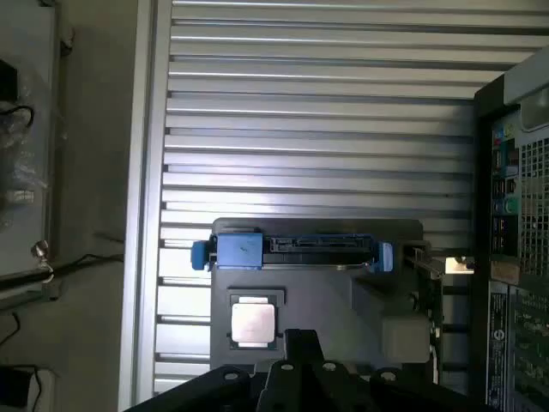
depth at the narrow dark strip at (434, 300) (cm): 27.3
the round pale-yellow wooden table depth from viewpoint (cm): Not visible.
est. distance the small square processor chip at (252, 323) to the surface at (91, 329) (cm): 110.8
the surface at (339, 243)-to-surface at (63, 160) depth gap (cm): 100.3
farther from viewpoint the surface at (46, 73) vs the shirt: No shirt visible.
